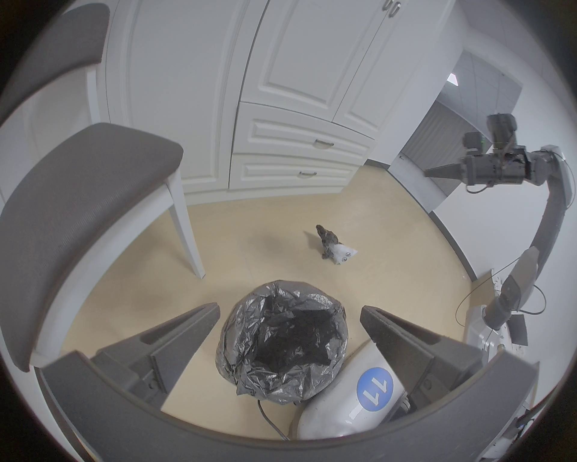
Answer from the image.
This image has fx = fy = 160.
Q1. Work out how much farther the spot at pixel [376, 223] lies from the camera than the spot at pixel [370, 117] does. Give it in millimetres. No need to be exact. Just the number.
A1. 427

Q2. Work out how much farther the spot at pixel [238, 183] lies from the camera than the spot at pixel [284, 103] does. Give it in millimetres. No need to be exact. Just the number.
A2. 214

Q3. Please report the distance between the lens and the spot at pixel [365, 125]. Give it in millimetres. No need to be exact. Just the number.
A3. 653

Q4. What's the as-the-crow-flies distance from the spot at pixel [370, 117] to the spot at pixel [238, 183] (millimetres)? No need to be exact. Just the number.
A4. 734

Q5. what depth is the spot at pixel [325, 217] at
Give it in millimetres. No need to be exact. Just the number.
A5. 886

